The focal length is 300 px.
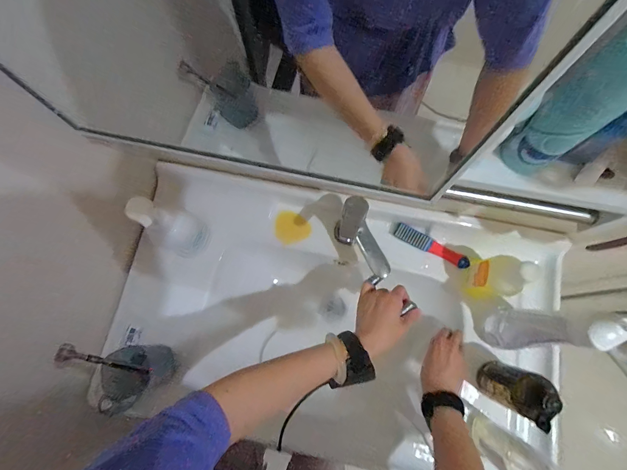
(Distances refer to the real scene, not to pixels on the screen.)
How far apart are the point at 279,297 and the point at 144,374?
0.284m

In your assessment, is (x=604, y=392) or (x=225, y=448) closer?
(x=225, y=448)

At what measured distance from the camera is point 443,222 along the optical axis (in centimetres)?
59.1

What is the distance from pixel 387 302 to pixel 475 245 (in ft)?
0.836

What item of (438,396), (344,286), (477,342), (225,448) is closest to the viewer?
(225,448)

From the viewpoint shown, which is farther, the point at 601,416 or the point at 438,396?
the point at 601,416

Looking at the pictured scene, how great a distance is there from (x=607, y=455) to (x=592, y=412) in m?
0.169

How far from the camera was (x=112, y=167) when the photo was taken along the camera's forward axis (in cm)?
51.0

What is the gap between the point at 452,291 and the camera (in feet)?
1.931

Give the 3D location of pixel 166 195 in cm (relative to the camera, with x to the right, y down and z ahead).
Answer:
(-30.0, -8.1, 61.6)

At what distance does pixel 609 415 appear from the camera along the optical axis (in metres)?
1.323

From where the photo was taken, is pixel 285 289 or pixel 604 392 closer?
pixel 285 289

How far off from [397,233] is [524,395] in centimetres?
31.7

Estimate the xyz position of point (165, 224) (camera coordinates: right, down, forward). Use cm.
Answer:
(-23.7, -1.7, 48.5)

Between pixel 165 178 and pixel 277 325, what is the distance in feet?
1.263

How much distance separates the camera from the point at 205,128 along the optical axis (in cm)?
67.2

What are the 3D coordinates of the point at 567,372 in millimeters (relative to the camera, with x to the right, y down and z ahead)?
(1210, 656, 1445)

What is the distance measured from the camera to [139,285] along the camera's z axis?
0.560 metres

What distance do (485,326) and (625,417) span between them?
1374 mm

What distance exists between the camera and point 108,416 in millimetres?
464

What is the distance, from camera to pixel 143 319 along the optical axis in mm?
566

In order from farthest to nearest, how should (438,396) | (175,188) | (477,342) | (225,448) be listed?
(175,188), (477,342), (438,396), (225,448)

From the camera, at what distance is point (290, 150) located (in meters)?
0.752
